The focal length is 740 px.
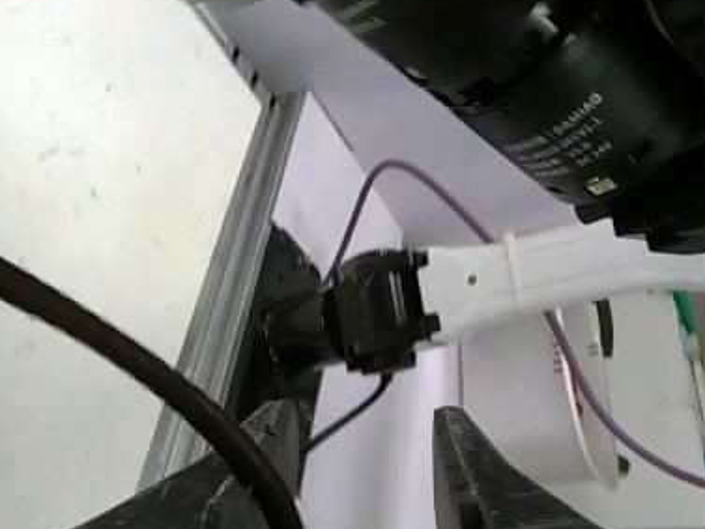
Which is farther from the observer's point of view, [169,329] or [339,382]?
[339,382]

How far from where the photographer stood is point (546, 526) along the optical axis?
3.14 inches

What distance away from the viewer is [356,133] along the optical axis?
813 mm

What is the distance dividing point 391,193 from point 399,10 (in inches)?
27.87

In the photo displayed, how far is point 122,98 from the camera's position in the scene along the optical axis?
1.726 feet

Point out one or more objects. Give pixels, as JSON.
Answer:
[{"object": "cable", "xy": [60, 309]}]

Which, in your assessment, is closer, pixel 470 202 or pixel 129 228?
pixel 129 228

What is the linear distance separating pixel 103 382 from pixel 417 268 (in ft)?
0.722

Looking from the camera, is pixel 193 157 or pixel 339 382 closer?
pixel 193 157

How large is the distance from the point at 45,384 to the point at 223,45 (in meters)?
0.400

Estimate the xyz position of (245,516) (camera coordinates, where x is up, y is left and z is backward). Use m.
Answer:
(-0.036, 0.015, -0.103)

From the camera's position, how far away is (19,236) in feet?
1.364

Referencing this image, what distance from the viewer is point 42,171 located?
0.443 m

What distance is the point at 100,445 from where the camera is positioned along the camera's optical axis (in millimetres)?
421

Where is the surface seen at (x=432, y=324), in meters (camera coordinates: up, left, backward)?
(-0.042, -0.056, -0.503)

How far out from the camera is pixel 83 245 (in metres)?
0.454

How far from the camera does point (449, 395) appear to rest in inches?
36.68

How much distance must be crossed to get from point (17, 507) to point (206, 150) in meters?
0.318
